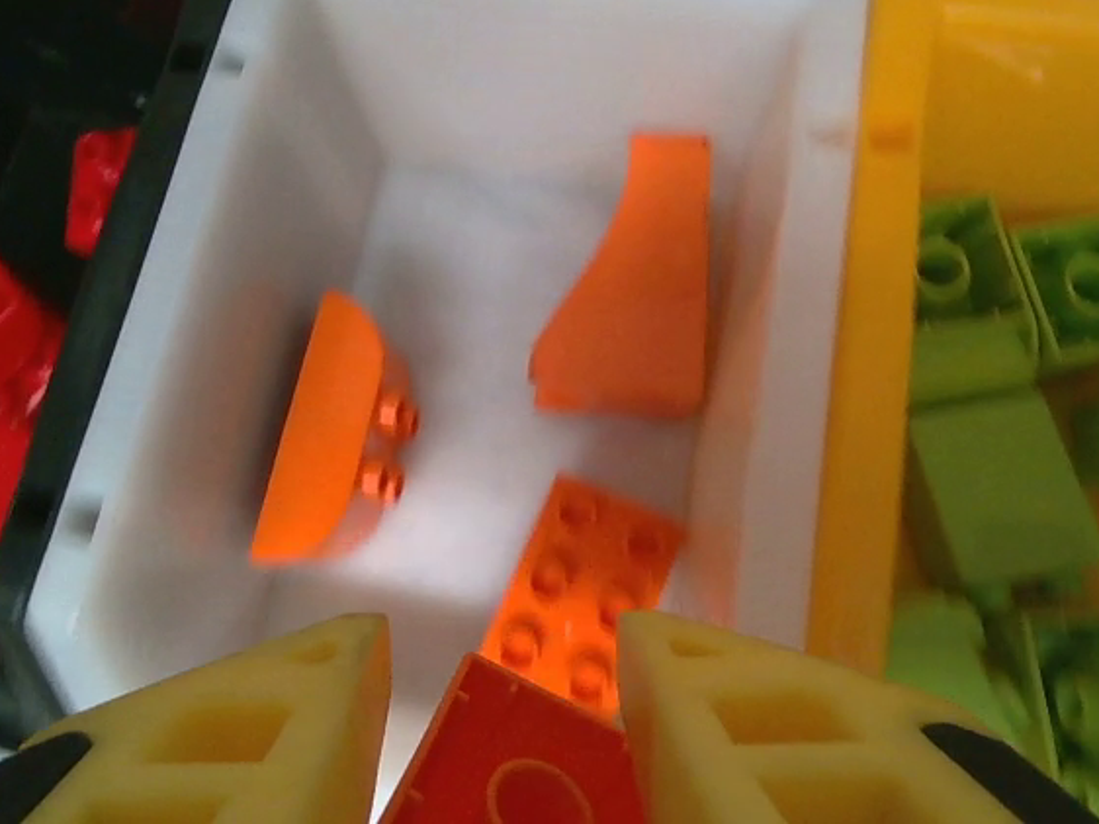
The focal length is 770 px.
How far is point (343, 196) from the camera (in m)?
0.196
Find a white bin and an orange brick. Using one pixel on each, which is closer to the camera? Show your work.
White bin: at (419, 108), depth ≈ 19.1 cm
Orange brick: at (601, 550), depth ≈ 16.8 cm
Compare the depths: 16.8 < 19.1
Closer: orange brick
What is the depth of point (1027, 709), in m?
0.143
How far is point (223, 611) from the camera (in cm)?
16.9
